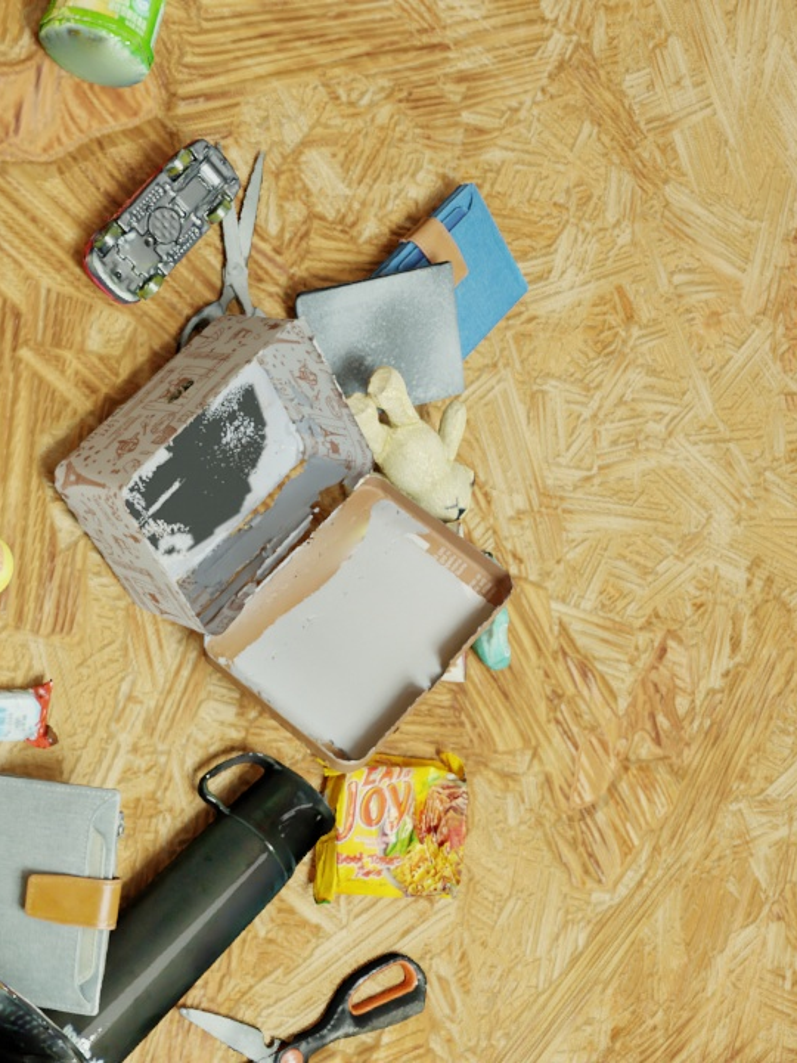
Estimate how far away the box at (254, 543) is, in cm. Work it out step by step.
Endpoints: (147, 381), (433, 687)
Physical size ≈ 26.8 cm
Size in pixels = √((433 − 147)² + (687 − 381)²) = 419 px
Focal length ≈ 1350 px
Depth = focal length × physical size ÷ size in pixels = 1350 × 26.8 ÷ 419 = 86.3 cm
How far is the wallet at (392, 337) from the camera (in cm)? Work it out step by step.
Endpoints: (296, 316), (458, 318)
Physical size ≈ 11.4 cm
Size in pixels = √((458 − 296)² + (318 − 316)²) = 162 px
Depth = focal length × physical size ÷ size in pixels = 1350 × 11.4 ÷ 162 = 95.0 cm
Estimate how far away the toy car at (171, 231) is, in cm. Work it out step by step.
Endpoints: (98, 287), (226, 159)
Physical size ≈ 11.6 cm
Size in pixels = √((226 − 98)² + (287 − 159)²) = 181 px
Depth = focal length × physical size ÷ size in pixels = 1350 × 11.6 ÷ 181 = 86.5 cm
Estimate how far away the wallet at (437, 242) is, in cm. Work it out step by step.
Endpoints: (467, 182), (379, 277)
Physical size ≈ 9.6 cm
Size in pixels = √((467 − 379)² + (277 − 182)²) = 129 px
Depth = focal length × physical size ÷ size in pixels = 1350 × 9.6 ÷ 129 = 100.5 cm
